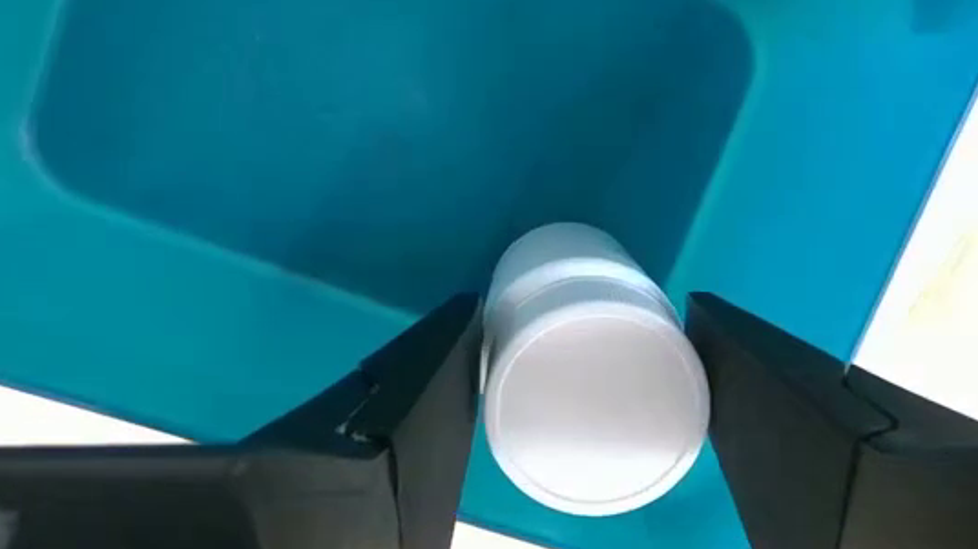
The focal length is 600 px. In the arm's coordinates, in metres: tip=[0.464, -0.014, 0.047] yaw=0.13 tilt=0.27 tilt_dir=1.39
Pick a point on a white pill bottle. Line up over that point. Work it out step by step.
White pill bottle: pixel (590, 380)
Spot straight below the gripper: (598, 325)
Offset right in the image ≈ -0.005 m
Offset up in the image ≈ -0.002 m
Image right, in the arm's axes = (cos(yaw), sin(yaw)) = (cos(0.13), sin(0.13)) = (0.992, 0.130)
Image up, in the arm's axes = (-sin(yaw), cos(yaw)) = (-0.130, 0.992)
Move = offset right × image right + offset up × image up = -0.005 × (0.992, 0.130) + (-0.002) × (-0.130, 0.992) = (-0.005, -0.003) m
New position = tip + move = (0.464, -0.014) + (-0.005, -0.003) = (0.459, -0.017) m
Length of the move = √((-0.005)² + (-0.003)²) = 0.006 m
Lined up already (within 0.02 m)? 0.006 < 0.02, so yes
